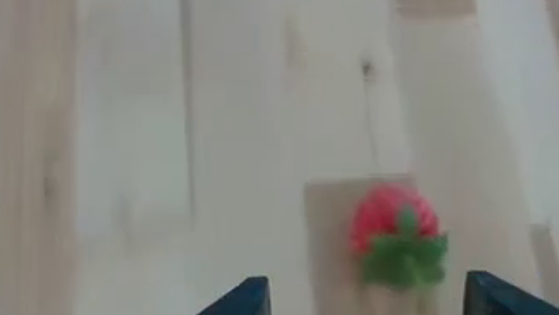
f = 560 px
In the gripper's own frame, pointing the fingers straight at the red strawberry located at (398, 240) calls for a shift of 18 millimeters right and 21 millimeters down.
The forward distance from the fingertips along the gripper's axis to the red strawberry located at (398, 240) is 77 millimeters.
